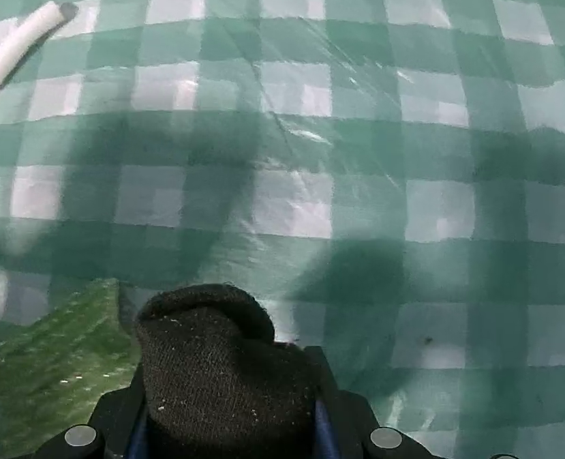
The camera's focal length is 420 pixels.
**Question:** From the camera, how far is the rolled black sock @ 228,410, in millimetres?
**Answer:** It's 86 millimetres away.

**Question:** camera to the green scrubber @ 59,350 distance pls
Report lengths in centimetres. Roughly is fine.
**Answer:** About 17 centimetres from the camera.

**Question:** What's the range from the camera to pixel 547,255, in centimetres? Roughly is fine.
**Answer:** Its depth is about 18 centimetres.

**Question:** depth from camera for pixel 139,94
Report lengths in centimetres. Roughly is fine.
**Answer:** Depth: 21 centimetres.

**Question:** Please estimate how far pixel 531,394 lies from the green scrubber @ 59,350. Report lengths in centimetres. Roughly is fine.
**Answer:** About 23 centimetres.

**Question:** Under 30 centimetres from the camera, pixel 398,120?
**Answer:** Yes.

